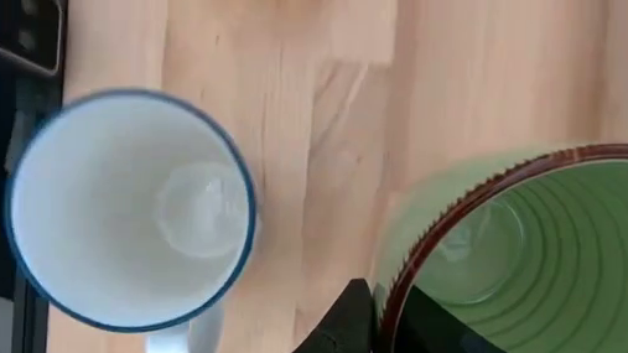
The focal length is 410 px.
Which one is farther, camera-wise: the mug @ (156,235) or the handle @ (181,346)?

mug

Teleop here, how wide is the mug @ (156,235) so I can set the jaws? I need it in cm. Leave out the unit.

8.2

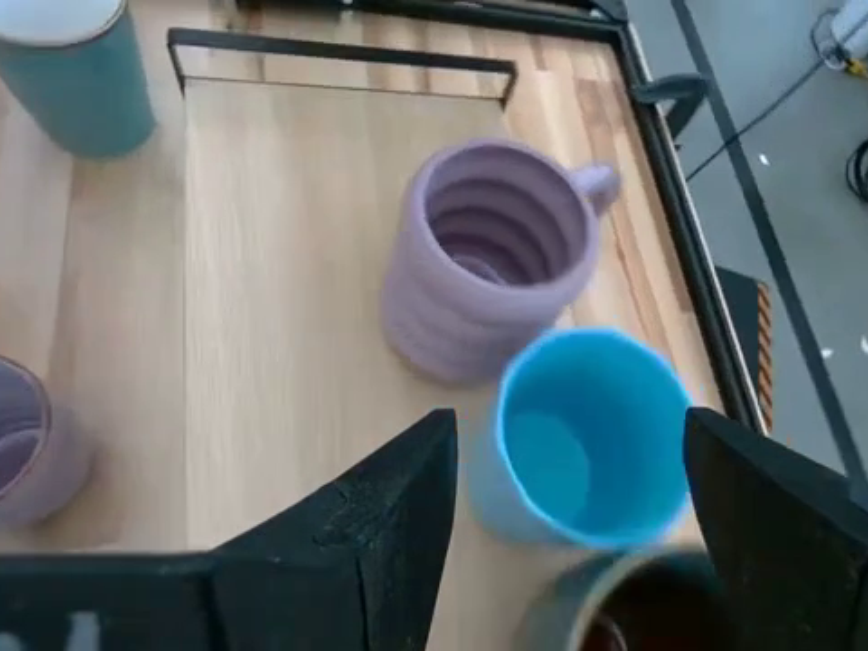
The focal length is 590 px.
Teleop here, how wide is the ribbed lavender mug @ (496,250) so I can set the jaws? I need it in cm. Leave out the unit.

8.1

